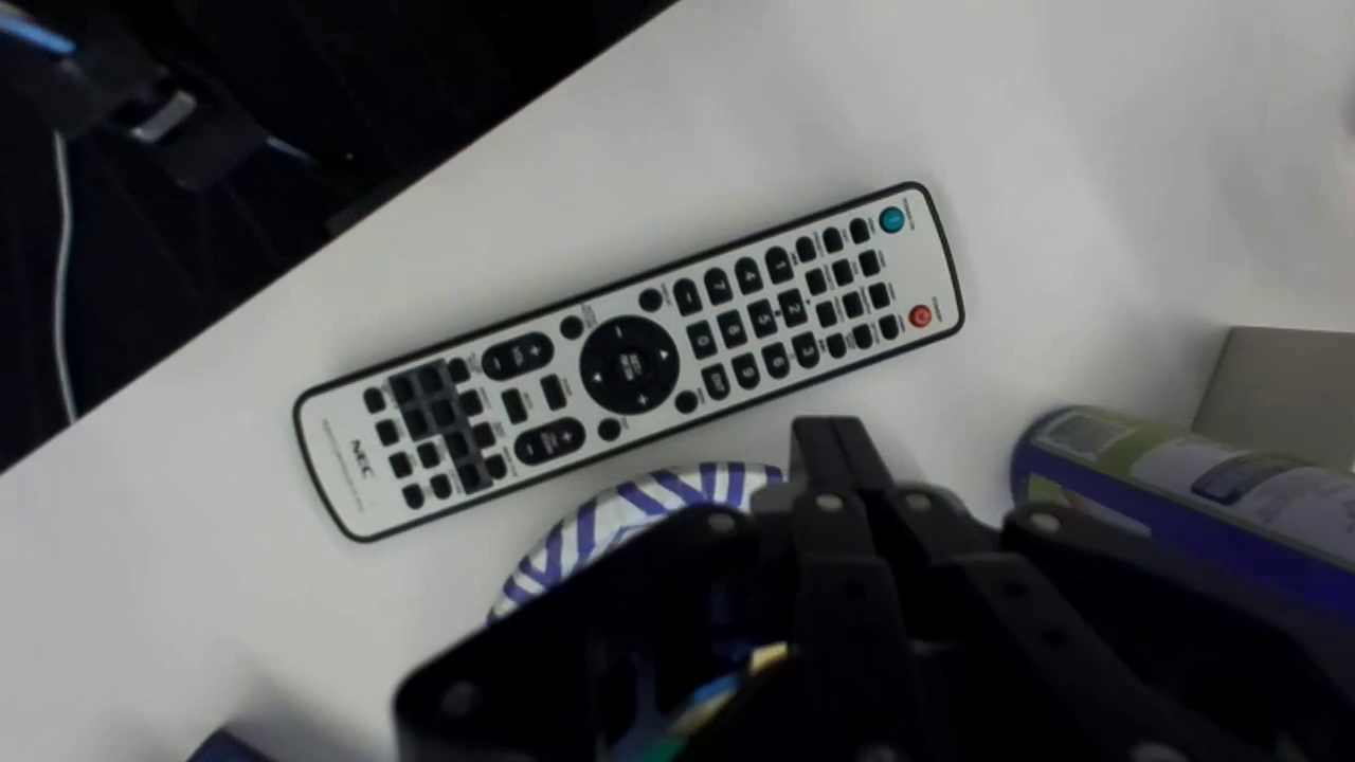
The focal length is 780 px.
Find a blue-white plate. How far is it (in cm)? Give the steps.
Location: (577, 541)
Edges: (513, 571), (761, 463)
Span in the image = sqrt((761 - 513)^2 + (571 - 463)^2) = 270 px
Actual span: about 8.0 cm
Depth = focal length * actual span / span in the image = 780 * 8.0 / 270 = 23.1 cm
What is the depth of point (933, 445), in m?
0.268
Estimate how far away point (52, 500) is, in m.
0.243
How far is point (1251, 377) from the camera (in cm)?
25.7
